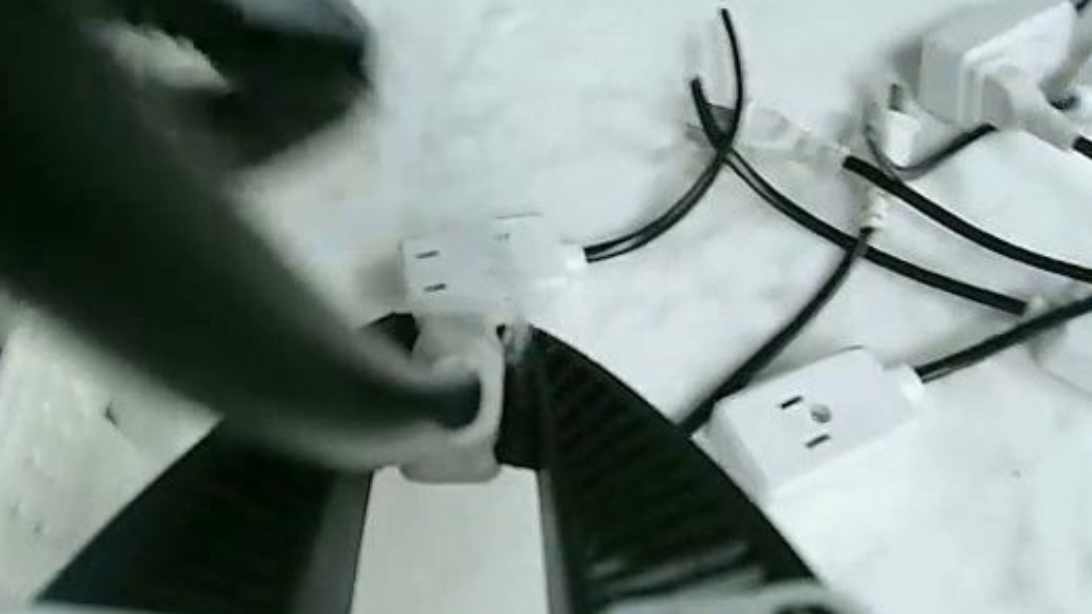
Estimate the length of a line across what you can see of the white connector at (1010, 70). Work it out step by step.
Actual size: about 4.6 cm
Opposite edges: (920, 70), (1061, 70)
Apparent size = 1061 - 920 = 141 px
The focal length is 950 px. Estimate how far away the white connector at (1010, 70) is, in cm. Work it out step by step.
Depth = focal length * actual size / apparent size = 950 * 4.6 / 141 = 31.0 cm
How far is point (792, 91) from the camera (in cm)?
33.7
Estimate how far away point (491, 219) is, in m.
0.311
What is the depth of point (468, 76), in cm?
34.4
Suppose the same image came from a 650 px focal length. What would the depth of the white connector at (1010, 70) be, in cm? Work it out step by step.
Depth = focal length * actual size / apparent size = 650 * 4.6 / 141 = 21.2 cm
